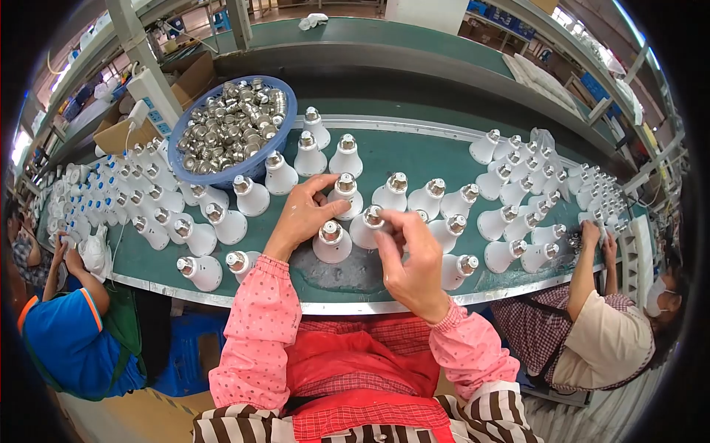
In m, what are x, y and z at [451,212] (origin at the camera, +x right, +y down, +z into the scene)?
(0.188, -0.024, 0.394)

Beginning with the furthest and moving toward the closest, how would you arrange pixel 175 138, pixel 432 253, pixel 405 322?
pixel 405 322, pixel 175 138, pixel 432 253

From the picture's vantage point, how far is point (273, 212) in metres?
0.403

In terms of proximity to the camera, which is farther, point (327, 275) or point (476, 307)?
point (476, 307)

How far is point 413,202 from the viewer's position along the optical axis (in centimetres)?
40.0

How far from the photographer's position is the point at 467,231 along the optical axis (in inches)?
16.38

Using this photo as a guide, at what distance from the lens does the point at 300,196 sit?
0.332m

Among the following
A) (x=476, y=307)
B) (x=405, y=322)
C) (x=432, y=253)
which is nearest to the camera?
(x=432, y=253)

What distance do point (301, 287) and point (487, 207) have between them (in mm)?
410

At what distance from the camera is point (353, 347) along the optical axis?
0.458m

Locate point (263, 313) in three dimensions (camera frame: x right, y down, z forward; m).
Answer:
(-0.120, 0.121, 0.280)

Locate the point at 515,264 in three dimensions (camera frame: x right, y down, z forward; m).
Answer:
(0.354, 0.083, 0.386)

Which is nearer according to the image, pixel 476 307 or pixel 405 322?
pixel 405 322

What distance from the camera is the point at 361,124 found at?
0.484 meters

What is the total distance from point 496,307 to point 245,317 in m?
0.818

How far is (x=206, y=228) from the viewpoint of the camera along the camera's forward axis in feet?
1.186

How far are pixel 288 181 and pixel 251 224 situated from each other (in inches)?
4.13

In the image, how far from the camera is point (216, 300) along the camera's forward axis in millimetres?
335

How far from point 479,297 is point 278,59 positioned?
0.834m

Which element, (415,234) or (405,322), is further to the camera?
(405,322)

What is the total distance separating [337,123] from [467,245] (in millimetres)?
386

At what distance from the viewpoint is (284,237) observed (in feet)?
1.000

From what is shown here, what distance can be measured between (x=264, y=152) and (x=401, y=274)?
27.7cm
